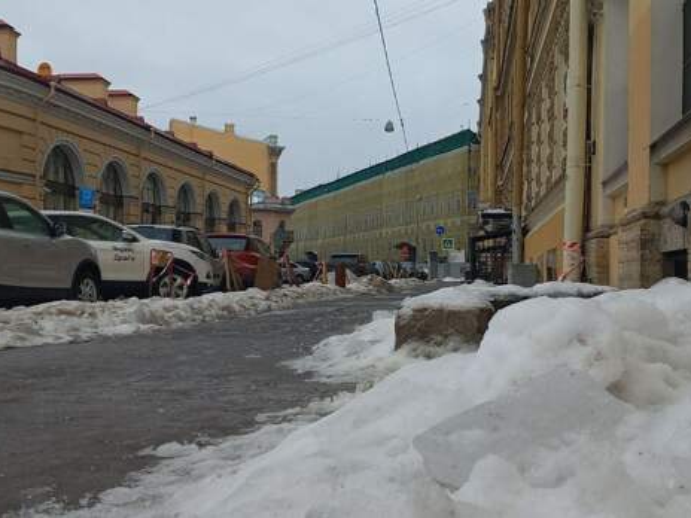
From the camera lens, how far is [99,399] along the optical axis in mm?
4589

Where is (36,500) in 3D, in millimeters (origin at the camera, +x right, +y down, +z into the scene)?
(-1087, 852, 2750)

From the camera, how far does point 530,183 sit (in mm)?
20092

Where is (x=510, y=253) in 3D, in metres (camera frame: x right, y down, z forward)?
(4.23, -0.13, 20.79)

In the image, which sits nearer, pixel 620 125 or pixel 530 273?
pixel 620 125

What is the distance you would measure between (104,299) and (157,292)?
4.95ft

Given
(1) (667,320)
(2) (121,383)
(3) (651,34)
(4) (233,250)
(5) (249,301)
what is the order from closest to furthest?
(1) (667,320) < (2) (121,383) < (3) (651,34) < (5) (249,301) < (4) (233,250)

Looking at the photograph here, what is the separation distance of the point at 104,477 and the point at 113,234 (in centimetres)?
1005

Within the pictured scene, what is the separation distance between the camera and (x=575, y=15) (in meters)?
11.4

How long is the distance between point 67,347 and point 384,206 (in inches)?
2835

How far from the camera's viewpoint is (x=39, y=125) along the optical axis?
21.1 meters

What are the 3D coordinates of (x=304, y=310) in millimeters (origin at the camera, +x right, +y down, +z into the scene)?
(-672, 840, 13006)

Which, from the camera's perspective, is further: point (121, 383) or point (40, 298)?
point (40, 298)

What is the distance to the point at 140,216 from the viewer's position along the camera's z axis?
28190mm

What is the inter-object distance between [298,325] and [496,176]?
27606 millimetres

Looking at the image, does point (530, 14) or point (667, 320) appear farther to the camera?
point (530, 14)

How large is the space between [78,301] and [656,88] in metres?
6.94

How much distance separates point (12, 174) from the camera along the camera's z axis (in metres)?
20.0

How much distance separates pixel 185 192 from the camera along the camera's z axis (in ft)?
110

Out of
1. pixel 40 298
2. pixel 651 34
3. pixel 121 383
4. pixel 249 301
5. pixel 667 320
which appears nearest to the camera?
pixel 667 320

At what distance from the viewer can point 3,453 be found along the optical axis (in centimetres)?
338

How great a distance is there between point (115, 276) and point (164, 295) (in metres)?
1.33

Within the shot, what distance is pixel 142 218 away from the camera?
1118 inches
